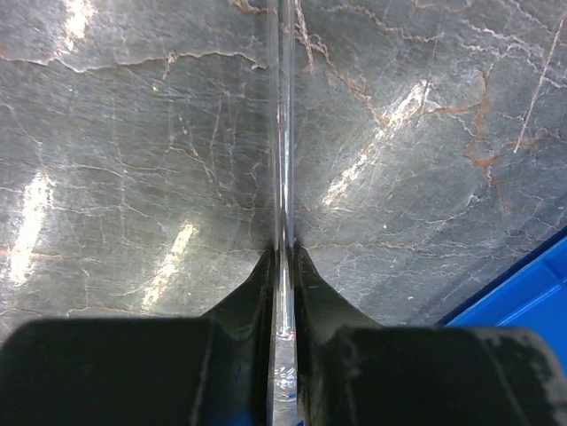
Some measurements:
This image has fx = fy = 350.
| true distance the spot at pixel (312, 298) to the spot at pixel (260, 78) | 2.5 in |
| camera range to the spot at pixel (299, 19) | 3.6 in |
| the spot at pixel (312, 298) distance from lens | 3.6 in |
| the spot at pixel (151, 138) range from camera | 4.2 in |
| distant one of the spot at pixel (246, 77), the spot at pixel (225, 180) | the spot at pixel (225, 180) |
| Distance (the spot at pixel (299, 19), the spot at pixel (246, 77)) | 0.8 in |
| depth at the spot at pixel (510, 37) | 4.1 in |
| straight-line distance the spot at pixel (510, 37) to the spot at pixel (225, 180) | 3.9 in |
